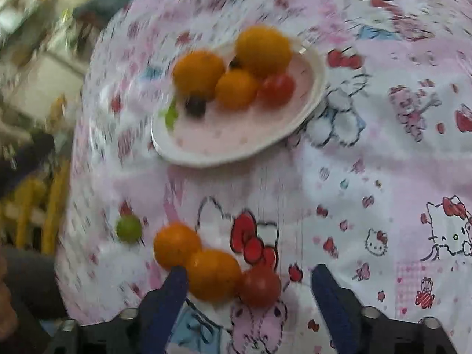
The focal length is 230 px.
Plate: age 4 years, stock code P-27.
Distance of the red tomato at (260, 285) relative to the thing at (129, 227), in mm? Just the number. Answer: 148
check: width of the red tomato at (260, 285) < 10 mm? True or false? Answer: false
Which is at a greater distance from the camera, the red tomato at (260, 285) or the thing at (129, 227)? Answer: thing at (129, 227)
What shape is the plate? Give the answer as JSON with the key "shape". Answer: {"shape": "oval"}
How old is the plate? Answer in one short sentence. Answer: The plate is 4 years old.
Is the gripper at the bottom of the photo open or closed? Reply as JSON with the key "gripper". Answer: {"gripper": "open"}
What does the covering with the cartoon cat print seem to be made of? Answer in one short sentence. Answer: It seems to be made of thin plastic or fabric.
